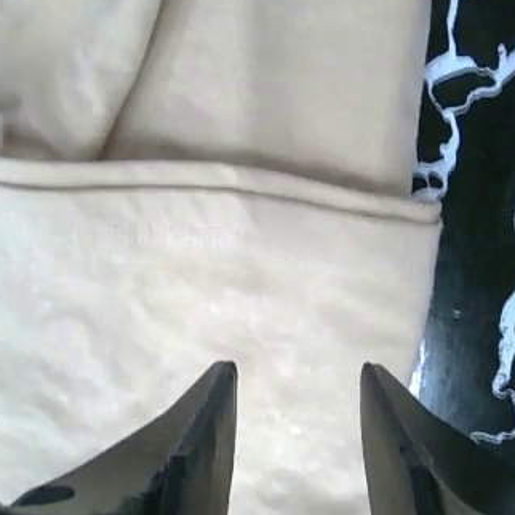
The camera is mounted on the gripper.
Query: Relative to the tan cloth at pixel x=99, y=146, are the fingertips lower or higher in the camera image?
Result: lower
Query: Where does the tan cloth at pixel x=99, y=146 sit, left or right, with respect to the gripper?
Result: left
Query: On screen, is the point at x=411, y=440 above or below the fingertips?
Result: below
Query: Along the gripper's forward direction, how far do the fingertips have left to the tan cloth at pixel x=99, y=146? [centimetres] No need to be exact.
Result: 10
